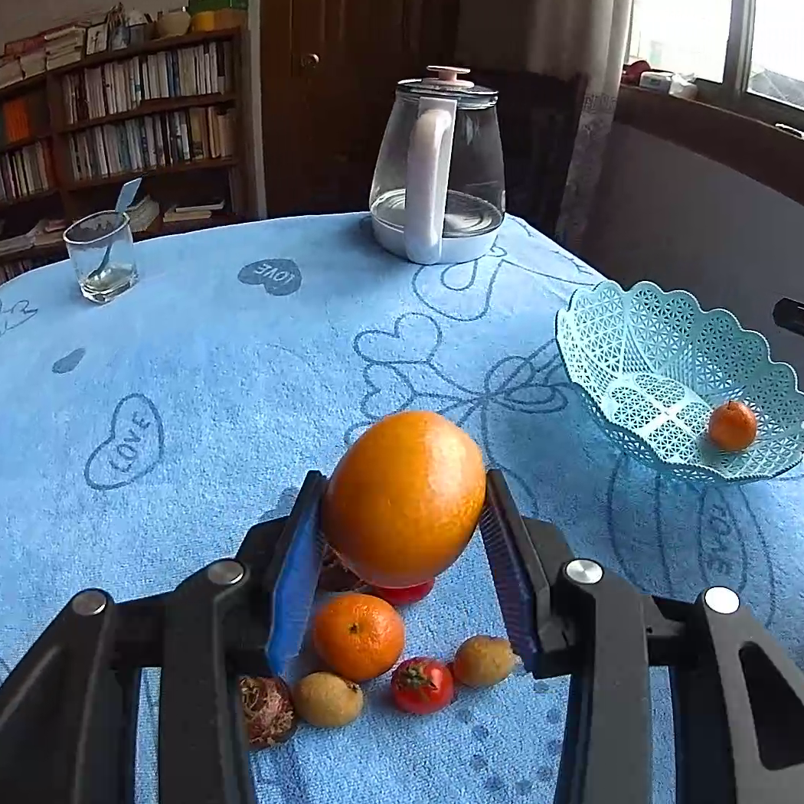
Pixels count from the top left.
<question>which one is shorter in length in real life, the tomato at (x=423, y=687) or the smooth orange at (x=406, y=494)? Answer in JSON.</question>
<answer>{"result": "tomato"}</answer>
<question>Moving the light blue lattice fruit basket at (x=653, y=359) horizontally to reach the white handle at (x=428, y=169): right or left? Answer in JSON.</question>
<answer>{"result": "left"}</answer>
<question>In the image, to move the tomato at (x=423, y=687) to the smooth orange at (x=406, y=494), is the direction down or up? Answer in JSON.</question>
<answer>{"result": "up"}</answer>
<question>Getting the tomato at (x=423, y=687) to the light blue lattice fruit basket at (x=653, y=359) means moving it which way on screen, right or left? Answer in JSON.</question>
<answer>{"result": "right"}</answer>
